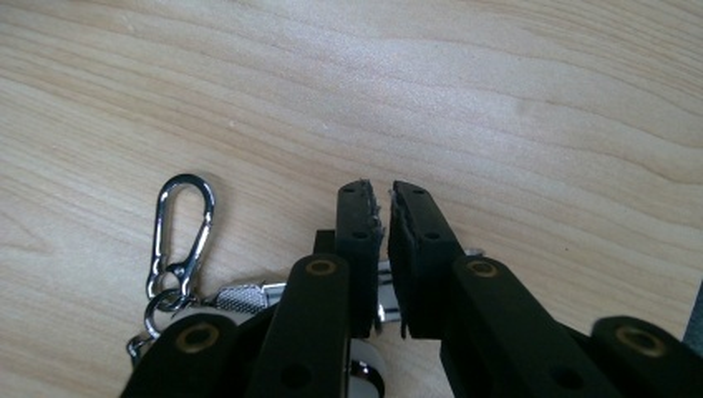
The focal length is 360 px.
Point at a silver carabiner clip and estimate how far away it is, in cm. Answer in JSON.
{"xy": [184, 269], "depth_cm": 12.2}
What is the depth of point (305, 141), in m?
0.126
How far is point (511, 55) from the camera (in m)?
0.131
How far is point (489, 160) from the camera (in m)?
0.130
